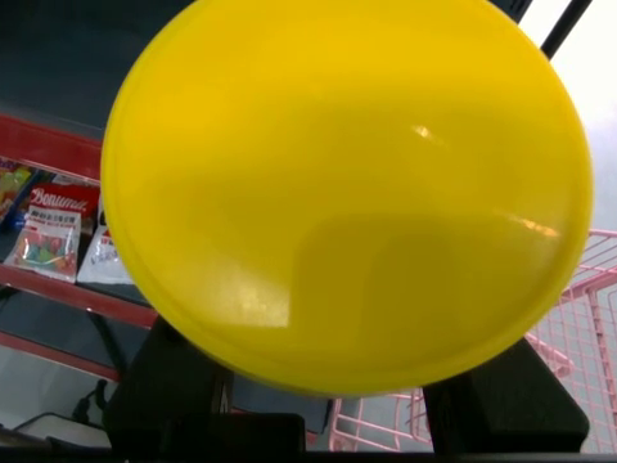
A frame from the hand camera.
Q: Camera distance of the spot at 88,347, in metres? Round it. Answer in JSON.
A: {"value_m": 1.04}
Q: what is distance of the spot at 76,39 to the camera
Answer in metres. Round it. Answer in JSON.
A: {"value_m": 0.41}
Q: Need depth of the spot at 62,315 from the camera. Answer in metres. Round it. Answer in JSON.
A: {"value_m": 1.06}
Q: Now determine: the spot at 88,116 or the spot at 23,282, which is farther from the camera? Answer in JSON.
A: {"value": "spot at 23,282"}
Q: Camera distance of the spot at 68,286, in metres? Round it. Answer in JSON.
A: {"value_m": 0.71}
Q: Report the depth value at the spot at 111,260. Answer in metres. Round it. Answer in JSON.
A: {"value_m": 0.71}
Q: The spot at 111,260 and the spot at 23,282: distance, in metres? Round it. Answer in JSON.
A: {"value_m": 0.18}
